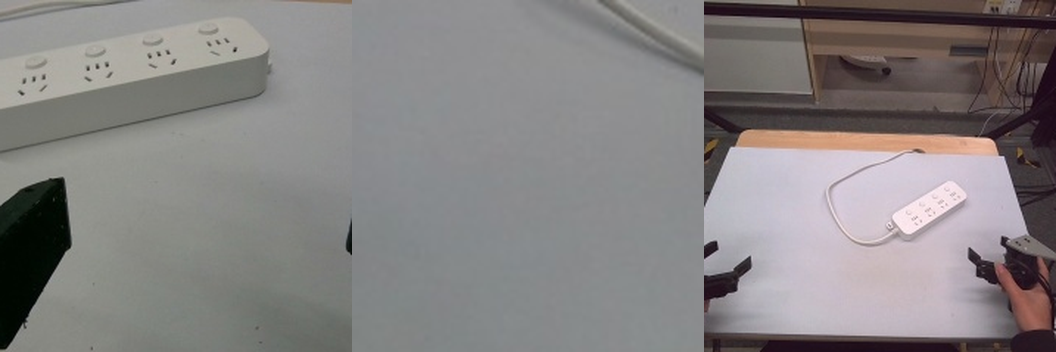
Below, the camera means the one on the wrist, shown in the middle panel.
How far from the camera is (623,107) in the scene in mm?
290

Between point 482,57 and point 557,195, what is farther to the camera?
point 482,57

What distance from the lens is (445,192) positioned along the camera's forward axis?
236 mm

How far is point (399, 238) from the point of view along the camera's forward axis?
218 millimetres

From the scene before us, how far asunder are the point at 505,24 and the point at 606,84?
0.053 m

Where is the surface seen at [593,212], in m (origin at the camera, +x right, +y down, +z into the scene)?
(0.021, 0.012, 0.245)

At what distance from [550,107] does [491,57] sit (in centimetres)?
3.6

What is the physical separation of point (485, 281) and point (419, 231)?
0.087 ft

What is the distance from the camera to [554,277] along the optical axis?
22.1cm

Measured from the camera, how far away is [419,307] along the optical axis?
0.661ft

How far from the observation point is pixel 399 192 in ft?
0.759

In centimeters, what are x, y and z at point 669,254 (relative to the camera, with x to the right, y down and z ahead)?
(4.4, 2.5, 23.9)

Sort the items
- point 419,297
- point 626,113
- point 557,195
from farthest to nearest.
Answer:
point 626,113
point 557,195
point 419,297

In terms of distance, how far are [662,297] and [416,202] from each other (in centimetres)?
8.1

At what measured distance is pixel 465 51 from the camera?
29.5 cm

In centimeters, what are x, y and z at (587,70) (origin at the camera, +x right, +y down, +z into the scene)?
(2.3, -4.4, 30.4)

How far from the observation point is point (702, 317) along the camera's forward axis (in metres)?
0.223

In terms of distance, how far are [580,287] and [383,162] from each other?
7.7 cm

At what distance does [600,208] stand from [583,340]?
0.178ft

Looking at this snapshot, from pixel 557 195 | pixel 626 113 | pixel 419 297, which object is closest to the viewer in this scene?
pixel 419 297

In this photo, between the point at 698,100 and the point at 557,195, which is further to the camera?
the point at 698,100

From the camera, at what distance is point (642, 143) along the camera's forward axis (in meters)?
0.277
